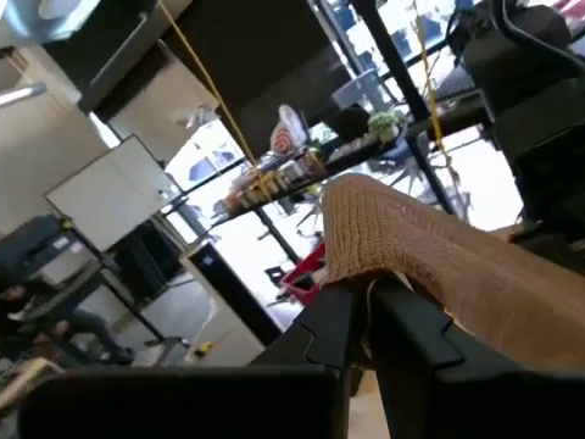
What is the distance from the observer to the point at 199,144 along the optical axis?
4.455m

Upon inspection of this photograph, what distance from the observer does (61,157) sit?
453.8 cm

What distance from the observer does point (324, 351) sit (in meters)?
0.062

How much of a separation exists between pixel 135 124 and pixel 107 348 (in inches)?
98.20

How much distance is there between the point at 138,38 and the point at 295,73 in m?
1.689

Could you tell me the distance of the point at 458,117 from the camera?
3.193 ft

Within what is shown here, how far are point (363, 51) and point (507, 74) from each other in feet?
10.734

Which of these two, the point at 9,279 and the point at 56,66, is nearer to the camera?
the point at 9,279

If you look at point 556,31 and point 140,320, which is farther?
point 140,320

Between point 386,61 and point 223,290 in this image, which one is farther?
point 223,290

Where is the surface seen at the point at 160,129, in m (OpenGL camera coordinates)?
(-1.484, 1.011, -4.567)

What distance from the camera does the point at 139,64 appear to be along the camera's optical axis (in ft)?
13.858

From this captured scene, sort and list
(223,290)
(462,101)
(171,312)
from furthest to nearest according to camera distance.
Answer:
1. (171,312)
2. (223,290)
3. (462,101)

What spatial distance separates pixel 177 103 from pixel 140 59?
0.534 meters

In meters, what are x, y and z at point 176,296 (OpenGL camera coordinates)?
(-1.370, -0.919, -4.764)

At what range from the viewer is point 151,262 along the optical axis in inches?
201.54

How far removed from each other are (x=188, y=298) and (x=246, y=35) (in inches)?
110.20

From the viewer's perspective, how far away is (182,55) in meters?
3.901

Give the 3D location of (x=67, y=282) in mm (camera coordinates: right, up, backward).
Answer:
(-1746, -491, -3182)

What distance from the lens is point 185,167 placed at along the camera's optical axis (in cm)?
474.5

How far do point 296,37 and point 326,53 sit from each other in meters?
0.290

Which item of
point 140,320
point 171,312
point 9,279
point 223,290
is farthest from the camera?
point 171,312

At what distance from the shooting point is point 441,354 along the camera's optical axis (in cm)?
6.0
